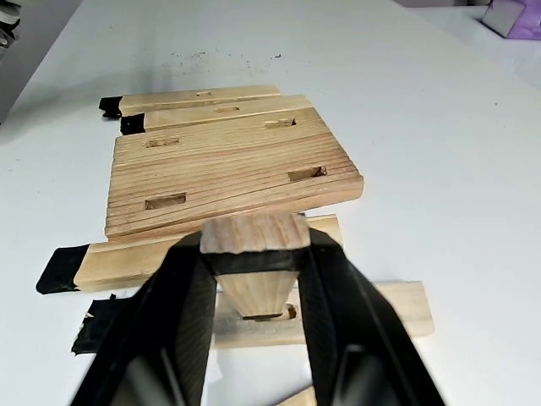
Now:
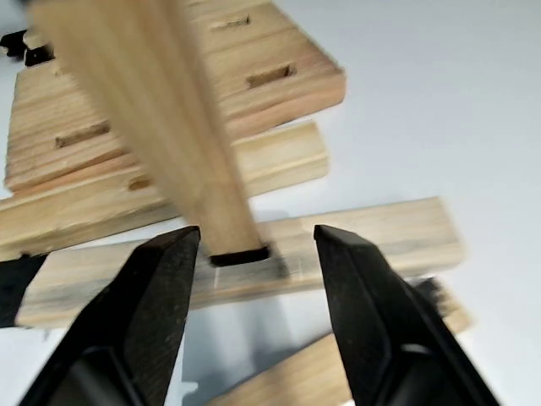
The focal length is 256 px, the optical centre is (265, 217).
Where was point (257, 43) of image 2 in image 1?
[299, 143]
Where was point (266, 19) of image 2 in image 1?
[308, 122]
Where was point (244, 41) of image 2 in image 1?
[290, 140]
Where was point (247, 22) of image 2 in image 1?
[293, 123]
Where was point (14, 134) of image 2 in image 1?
[113, 192]
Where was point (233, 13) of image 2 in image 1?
[284, 112]
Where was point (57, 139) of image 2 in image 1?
[146, 202]
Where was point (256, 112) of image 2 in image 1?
[293, 202]
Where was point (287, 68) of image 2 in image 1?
[320, 168]
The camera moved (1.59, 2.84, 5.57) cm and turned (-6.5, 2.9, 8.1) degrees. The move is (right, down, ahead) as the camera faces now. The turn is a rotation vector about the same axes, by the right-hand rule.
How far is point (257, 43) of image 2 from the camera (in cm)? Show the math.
Same point in image 1: (299, 143)
Lens distortion: small
Without the rotation = (299, 143) rotated by (6.5, -2.9, -8.1) degrees = (274, 107)
Parallax in y = 107 - 43 = 64 px
Pixels from centre = 107 - 217 = -110 px
Depth = (focal length * move down - pixels from centre * move ahead) / parallax = (256 * 2.84 - (-110) * 5.57) / 64 = (727.04 - (-612.7)) / 64 = 1339.74 / 64 = 20.9 cm
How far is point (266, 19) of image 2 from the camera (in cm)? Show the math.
Same point in image 1: (308, 122)
Lens distortion: small
Without the rotation = (308, 122) rotated by (6.5, -2.9, -8.1) degrees = (280, 84)
Parallax in y = 84 - 19 = 65 px
Pixels from centre = 84 - 217 = -133 px
Depth = (focal length * move down - pixels from centre * move ahead) / parallax = (256 * 2.84 - (-133) * 5.57) / 65 = (727.04 - (-740.81)) / 65 = 1467.85 / 65 = 22.6 cm
